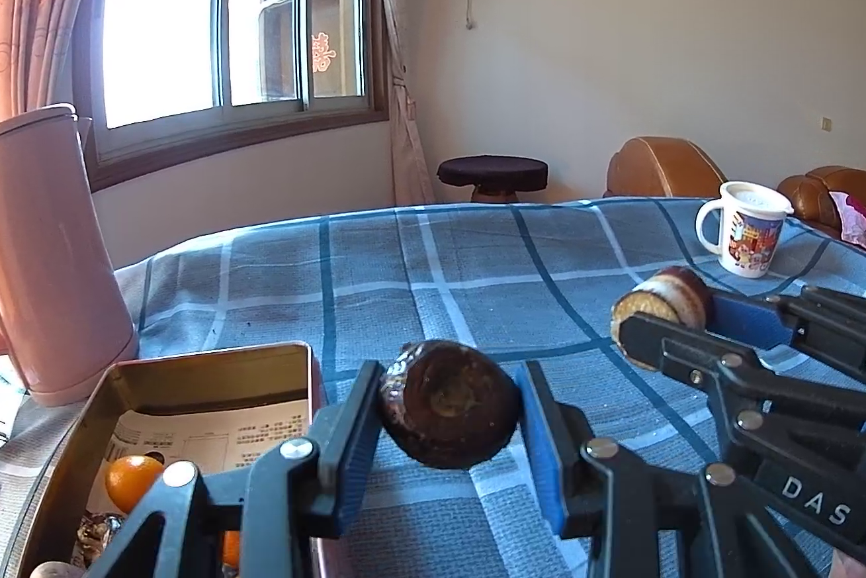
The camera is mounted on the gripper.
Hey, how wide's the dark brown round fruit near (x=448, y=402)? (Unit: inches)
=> Approximately 1.5 inches.
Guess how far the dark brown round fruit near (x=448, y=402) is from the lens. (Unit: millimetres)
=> It's 100 millimetres away.
